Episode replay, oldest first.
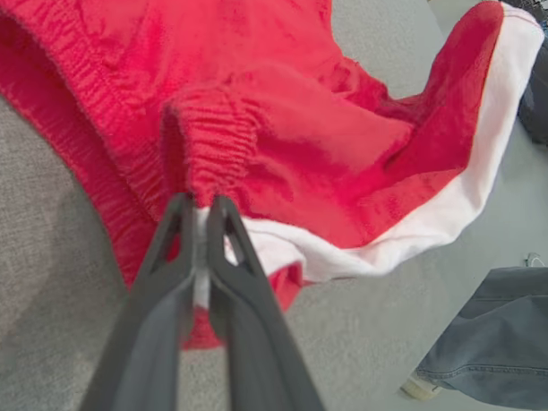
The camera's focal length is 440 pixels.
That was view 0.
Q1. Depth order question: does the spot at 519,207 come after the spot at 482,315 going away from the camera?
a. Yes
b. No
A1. a. Yes

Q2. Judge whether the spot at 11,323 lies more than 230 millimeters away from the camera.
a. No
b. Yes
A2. a. No

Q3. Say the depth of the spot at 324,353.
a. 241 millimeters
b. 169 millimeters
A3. a. 241 millimeters

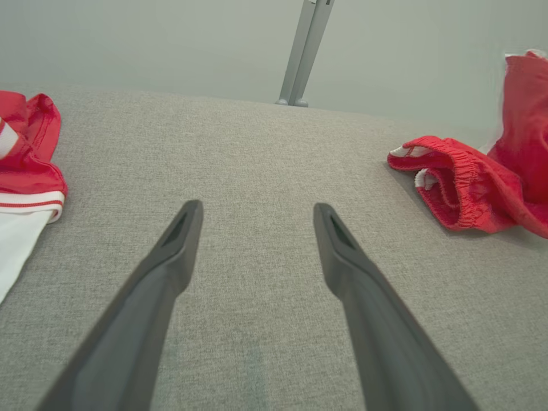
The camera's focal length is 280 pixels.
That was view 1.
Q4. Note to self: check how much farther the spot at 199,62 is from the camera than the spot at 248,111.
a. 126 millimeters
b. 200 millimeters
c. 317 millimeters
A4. b. 200 millimeters

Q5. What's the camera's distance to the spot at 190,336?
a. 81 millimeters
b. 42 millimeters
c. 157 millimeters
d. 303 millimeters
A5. c. 157 millimeters

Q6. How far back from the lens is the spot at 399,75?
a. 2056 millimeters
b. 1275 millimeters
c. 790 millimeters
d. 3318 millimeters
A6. c. 790 millimeters

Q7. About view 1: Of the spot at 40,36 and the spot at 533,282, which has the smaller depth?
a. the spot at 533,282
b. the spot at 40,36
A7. a. the spot at 533,282

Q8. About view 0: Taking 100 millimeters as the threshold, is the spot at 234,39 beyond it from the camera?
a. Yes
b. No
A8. a. Yes

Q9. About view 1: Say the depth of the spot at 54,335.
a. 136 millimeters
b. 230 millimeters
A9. a. 136 millimeters

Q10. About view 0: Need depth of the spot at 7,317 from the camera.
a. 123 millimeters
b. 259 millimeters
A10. a. 123 millimeters

